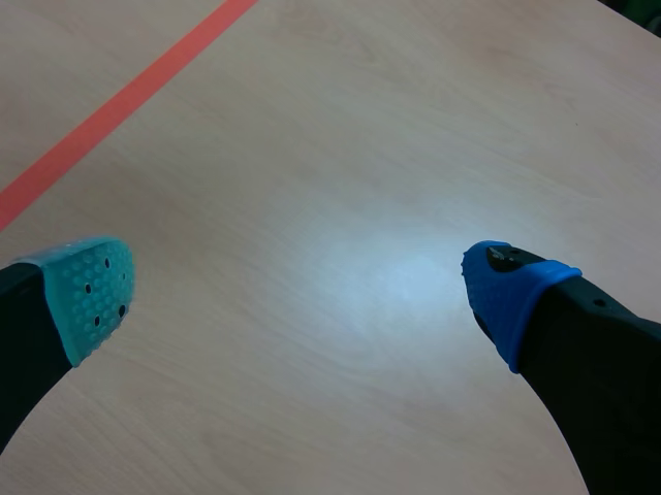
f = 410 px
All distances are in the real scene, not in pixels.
The distance separating the spot at 578,69 and the spot at 626,236 is roughly 19.8 centimetres.
The distance of the spot at 569,59 from the spot at 134,93 is about 44.4 centimetres.
The estimated depth of the spot at 98,249 from the camera is 9.6 centimetres.
Along the camera's viewing axis, the spot at 277,324 is 27.4 centimetres out.
As far as I can tell, the spot at 578,69 is 44.0 centimetres from the camera.
Looking through the camera, the spot at 569,59 is about 44.2 centimetres away.
The spot at 98,249 and the spot at 243,326 sit about 18.1 centimetres from each other.
